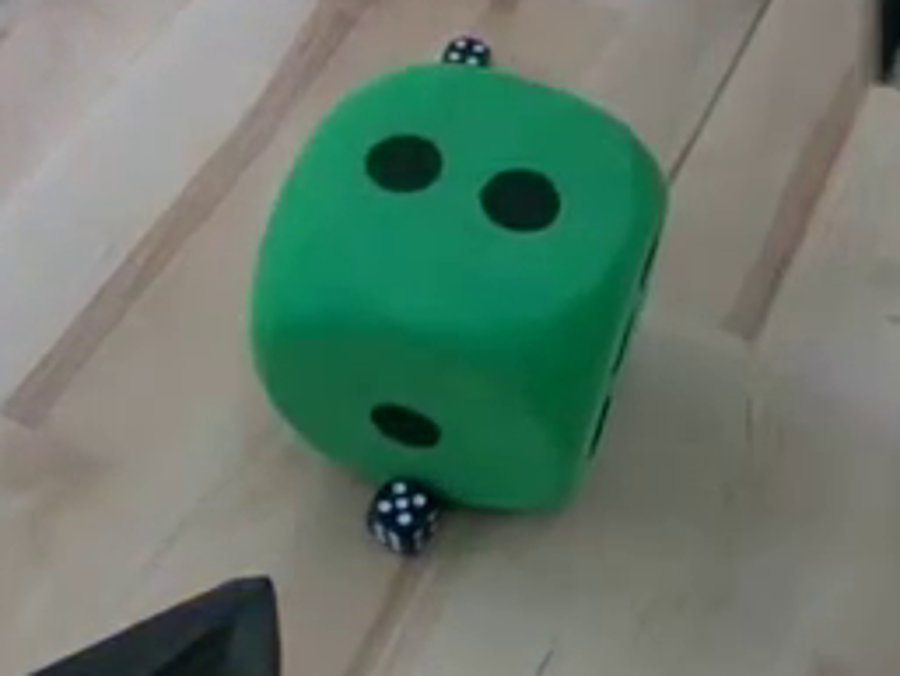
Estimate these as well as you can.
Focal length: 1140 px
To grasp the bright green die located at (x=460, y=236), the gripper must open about 7.8 centimeters.
